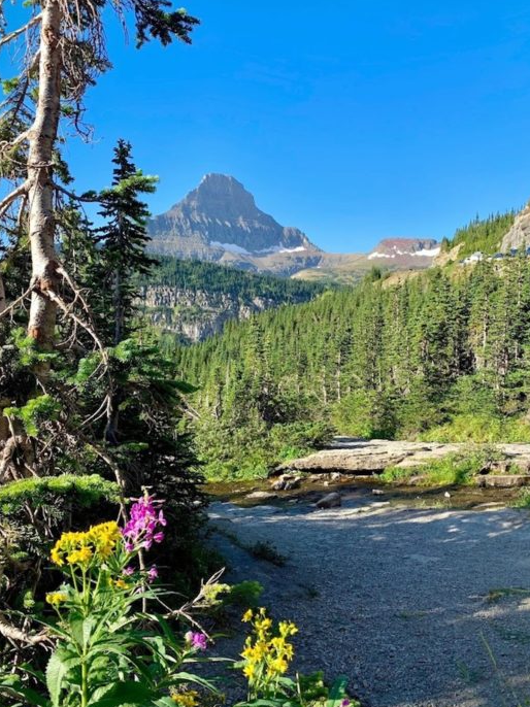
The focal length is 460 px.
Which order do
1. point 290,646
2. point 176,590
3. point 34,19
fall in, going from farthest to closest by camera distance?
point 176,590 > point 34,19 > point 290,646

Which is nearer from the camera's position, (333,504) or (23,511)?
(23,511)

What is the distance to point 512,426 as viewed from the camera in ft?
121

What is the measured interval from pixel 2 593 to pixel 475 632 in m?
6.91

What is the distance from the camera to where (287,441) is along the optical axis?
34.0m

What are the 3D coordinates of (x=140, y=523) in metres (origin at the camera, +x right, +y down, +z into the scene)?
(-0.63, 0.85, 2.28)

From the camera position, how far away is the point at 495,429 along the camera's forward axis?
37.0 m

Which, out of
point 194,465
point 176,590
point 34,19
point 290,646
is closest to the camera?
point 290,646

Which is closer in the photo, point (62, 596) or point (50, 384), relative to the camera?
point (62, 596)

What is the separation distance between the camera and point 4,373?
401 centimetres

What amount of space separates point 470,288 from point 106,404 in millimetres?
70010

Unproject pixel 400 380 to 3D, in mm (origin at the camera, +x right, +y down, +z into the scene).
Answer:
(17200, 3499, 58213)

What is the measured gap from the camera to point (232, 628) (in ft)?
23.5

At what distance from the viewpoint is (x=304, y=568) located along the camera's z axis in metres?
10.8

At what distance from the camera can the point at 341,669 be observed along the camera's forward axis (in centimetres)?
617

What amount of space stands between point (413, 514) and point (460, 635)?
34.0 ft

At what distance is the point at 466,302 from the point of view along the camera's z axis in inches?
2365

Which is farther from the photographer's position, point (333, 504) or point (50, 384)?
point (333, 504)

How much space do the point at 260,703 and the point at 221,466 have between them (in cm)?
3234

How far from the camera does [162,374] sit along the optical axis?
3.95 m

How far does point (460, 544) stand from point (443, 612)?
5371mm

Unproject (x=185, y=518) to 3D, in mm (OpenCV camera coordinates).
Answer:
(-1419, 2942, 8054)

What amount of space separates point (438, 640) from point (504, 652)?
0.92m
